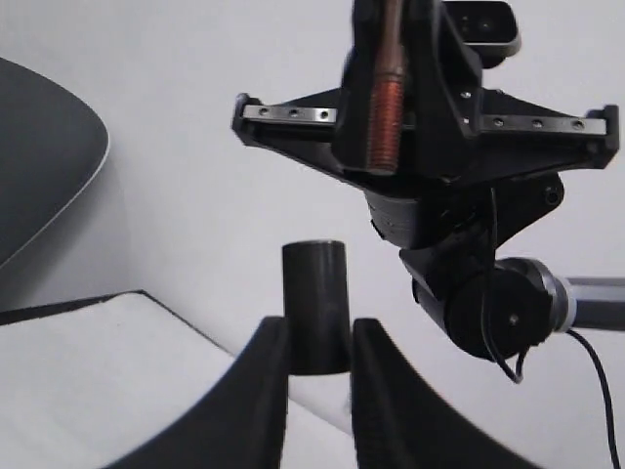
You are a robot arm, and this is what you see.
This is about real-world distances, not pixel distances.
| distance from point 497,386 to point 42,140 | 828mm |
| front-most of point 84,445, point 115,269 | point 84,445 |
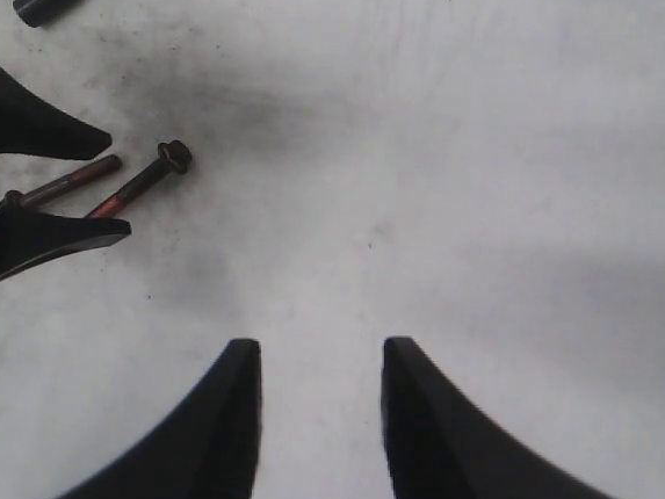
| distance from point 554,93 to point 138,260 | 237mm |
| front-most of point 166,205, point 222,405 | point 222,405 |
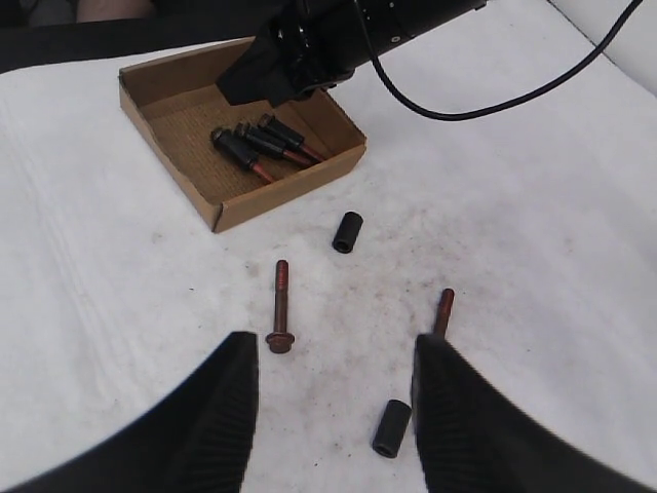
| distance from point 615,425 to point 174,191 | 402mm |
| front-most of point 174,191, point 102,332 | point 102,332 |
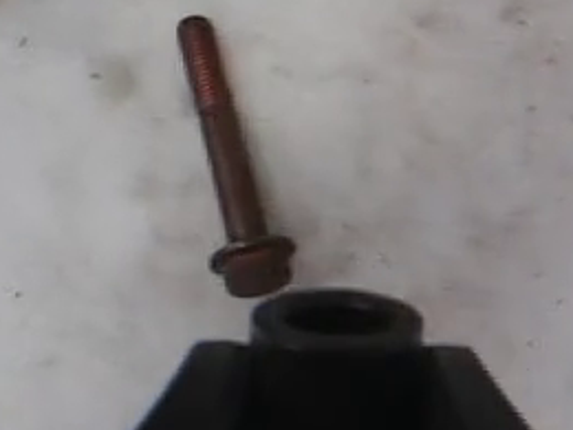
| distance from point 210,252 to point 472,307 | 64mm |
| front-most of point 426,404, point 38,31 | point 426,404 |
